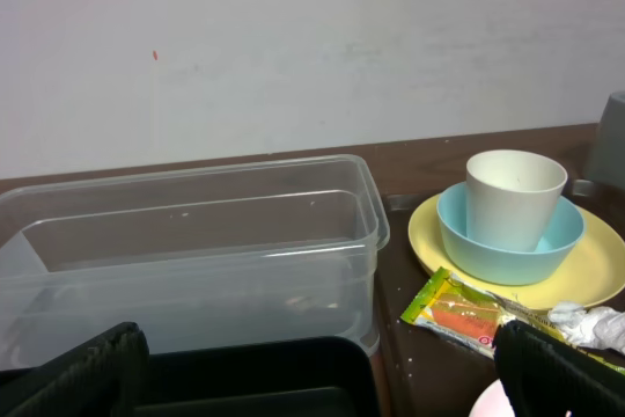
### Nudging the snack wrapper sideways with fingers on its right side in the camera's view: toward the gripper or away from the gripper?
toward the gripper

### Which side of the gripper, from the camera's view, would a correct description put the snack wrapper on, right or left?
right

### Where would the light blue bowl at (502, 266) land, bottom or top, once the image is given a quarter-turn counterclockwise?
top

### From the camera's view, to which side is the gripper displaced from the white cup, right or left?
left

